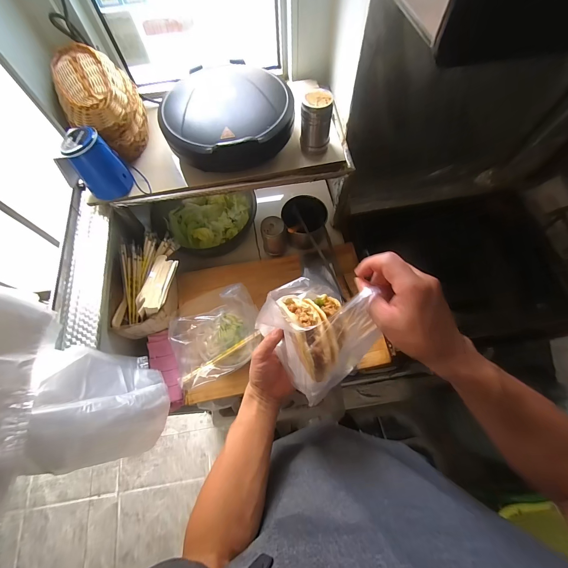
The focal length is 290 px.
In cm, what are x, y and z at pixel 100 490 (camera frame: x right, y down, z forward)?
(-85.4, 96.3, 134.7)

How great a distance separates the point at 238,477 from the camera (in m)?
0.40

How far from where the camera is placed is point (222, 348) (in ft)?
2.14

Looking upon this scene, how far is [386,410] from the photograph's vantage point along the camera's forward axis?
4.672 feet

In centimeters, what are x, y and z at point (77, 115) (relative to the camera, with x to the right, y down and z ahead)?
(-40.6, -33.2, 56.8)

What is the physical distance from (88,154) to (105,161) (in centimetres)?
2.9

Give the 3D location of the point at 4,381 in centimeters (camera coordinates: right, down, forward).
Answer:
(-25.9, 9.0, 26.7)

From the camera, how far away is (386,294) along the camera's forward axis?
0.34 metres

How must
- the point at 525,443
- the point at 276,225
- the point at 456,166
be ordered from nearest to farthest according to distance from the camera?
the point at 525,443 → the point at 276,225 → the point at 456,166

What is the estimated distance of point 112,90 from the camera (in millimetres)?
576

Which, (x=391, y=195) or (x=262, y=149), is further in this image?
(x=391, y=195)

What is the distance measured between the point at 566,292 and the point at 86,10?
1345mm

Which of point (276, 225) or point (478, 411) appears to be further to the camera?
point (276, 225)

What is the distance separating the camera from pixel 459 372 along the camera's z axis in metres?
0.30

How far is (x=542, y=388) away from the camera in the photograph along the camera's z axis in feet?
2.78

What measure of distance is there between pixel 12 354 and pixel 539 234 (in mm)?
1167

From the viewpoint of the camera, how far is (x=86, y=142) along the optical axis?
0.54 metres

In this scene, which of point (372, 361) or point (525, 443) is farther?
point (372, 361)

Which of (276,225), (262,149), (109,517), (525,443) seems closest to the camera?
(525,443)

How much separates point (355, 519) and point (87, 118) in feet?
2.50

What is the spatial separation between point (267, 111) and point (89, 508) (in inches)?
69.63

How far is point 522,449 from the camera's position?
0.31 meters

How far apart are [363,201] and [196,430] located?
4.205ft
